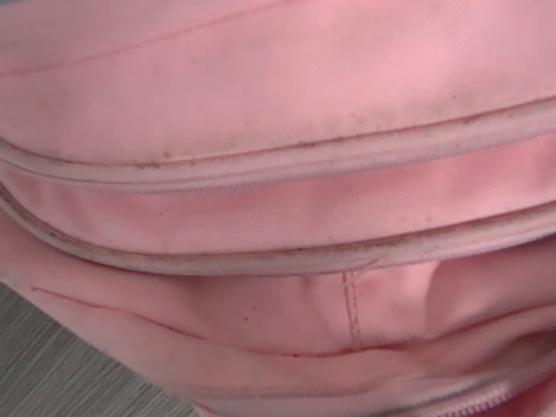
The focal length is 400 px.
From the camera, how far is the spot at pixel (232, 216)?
11 centimeters, roughly.
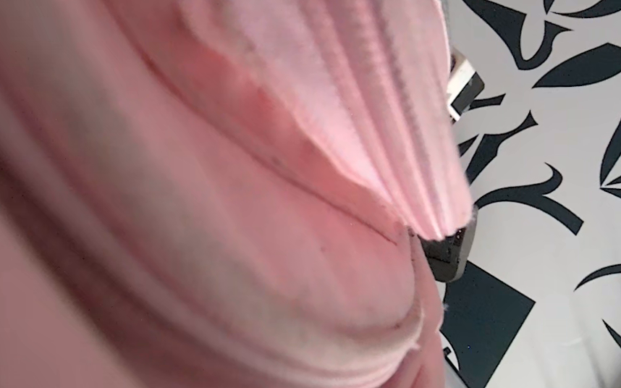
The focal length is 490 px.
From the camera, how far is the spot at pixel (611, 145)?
66 centimeters, roughly.
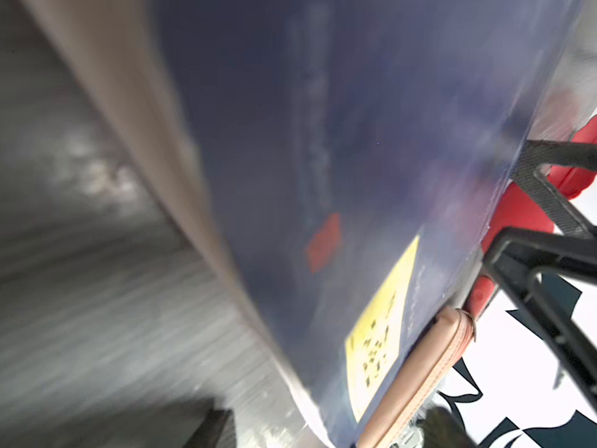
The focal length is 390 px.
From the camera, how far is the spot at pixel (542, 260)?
10 centimeters, roughly.
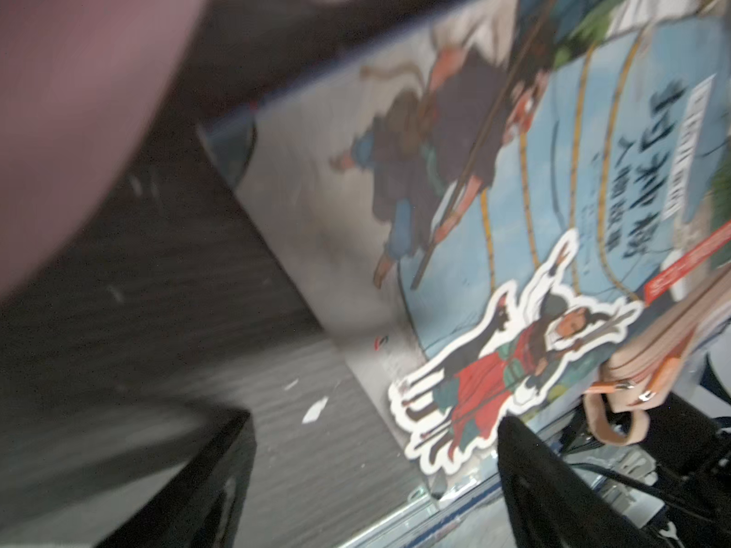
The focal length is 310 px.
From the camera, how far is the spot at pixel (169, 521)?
6 centimeters, roughly.
